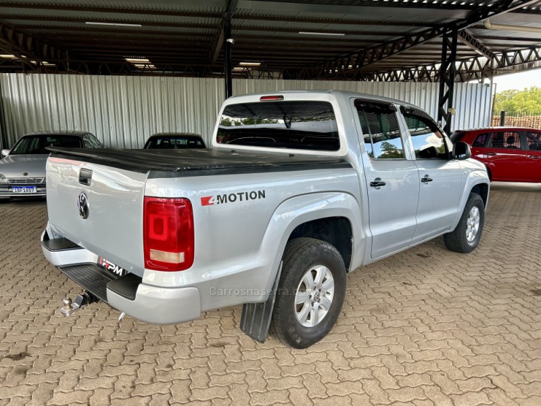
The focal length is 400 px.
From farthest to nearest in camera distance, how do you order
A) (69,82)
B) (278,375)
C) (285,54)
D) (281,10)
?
(285,54), (69,82), (281,10), (278,375)

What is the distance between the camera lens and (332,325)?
3.23 meters

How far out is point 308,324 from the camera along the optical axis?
3.05m

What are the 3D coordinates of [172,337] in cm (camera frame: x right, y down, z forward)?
(-79, 109, 324)

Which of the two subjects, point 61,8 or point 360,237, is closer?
point 360,237

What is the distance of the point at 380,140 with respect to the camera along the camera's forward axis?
11.9 ft

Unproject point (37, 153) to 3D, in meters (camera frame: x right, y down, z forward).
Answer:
(-4.95, -1.04, 8.55)

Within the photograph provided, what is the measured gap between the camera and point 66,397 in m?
2.49

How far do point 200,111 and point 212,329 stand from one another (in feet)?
33.3

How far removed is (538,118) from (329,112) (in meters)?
25.3

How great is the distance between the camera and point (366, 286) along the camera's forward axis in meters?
4.31

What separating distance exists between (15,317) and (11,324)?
0.48 feet

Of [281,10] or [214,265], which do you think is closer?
[214,265]

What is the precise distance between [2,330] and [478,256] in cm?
535

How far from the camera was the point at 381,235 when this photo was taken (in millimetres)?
3576

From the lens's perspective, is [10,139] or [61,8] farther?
[10,139]

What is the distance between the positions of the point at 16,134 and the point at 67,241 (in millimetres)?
11108

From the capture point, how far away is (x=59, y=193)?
3025 mm

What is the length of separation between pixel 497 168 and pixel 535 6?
4135 millimetres

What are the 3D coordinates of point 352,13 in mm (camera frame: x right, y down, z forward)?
(1935, -4452, 9477)

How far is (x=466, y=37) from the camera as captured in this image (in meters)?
13.6

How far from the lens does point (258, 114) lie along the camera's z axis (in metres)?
3.98

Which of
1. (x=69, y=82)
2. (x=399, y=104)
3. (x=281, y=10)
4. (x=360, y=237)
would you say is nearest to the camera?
(x=360, y=237)
